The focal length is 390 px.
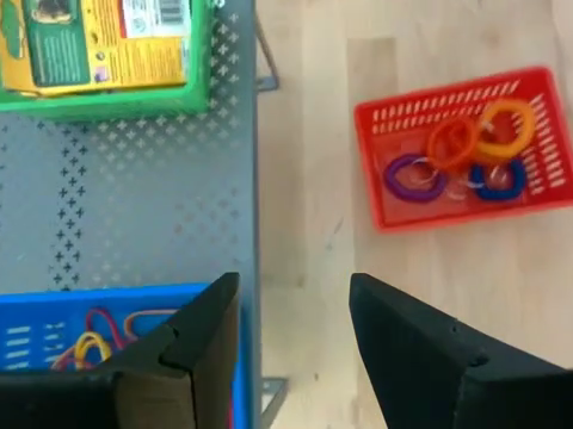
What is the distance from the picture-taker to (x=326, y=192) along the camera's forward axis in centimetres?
38.4

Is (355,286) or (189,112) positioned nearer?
(355,286)

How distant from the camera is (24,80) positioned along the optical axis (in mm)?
220

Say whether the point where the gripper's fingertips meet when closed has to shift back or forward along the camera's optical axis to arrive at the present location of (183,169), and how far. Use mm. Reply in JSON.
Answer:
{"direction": "forward", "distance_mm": 155}

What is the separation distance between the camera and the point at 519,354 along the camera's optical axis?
6.4cm

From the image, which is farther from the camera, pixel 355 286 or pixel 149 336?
pixel 355 286

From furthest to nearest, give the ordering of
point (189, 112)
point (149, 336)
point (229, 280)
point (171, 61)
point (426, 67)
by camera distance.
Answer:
point (426, 67) > point (189, 112) > point (171, 61) > point (229, 280) > point (149, 336)

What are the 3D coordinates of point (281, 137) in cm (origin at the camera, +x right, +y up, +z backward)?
(-0.6, 8.0, -40.2)

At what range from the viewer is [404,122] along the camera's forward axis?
1.192 ft

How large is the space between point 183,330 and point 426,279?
12.76 inches

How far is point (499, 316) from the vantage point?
342 millimetres

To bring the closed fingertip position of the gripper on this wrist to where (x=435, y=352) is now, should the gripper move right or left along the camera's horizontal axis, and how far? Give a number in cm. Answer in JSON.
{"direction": "right", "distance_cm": 2.2}

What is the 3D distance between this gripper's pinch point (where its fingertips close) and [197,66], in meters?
0.18

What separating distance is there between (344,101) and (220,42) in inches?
6.33

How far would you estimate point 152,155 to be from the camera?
0.27 meters

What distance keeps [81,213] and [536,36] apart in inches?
16.97

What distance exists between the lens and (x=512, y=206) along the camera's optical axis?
0.35m

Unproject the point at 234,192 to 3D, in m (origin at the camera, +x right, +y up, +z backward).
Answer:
(-0.035, 0.015, -0.255)

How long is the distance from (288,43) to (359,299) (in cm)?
38.0

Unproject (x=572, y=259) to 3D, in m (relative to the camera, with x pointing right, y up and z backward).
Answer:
(0.241, -0.038, -0.340)

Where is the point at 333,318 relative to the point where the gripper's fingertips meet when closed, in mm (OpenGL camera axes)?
(41, -77, -254)

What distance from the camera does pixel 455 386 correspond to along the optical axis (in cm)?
6.1

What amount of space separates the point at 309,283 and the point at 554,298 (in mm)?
207

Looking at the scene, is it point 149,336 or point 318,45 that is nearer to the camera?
point 149,336

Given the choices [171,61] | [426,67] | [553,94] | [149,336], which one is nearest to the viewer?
[149,336]

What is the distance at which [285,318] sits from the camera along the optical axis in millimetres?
370

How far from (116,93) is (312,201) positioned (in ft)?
0.69
